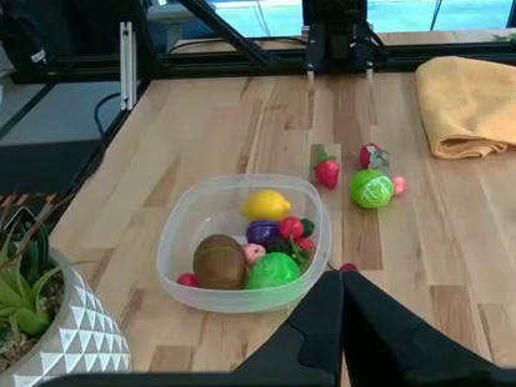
If the small red ball located at (186, 280) tows the green ball located at (371, 184) behind it, which way is the pair heading in the image, left or right?
A) right
B) left
B
If a cloth were dragged sideways across the view toward the right, which would be the final one it met, the small red ball located at (186, 280) or the green ball located at (371, 184)?
A) the green ball
B) the small red ball
A
If someone blew on the yellow cloth located at (496, 105) from the side facing away from the middle of the photo, which way would it drift in the image, left or right?
A) left
B) right
A
To slide the yellow cloth located at (496, 105) away from the centre of the photo, which side of it should I push, right or left?
A) left
B) right
A
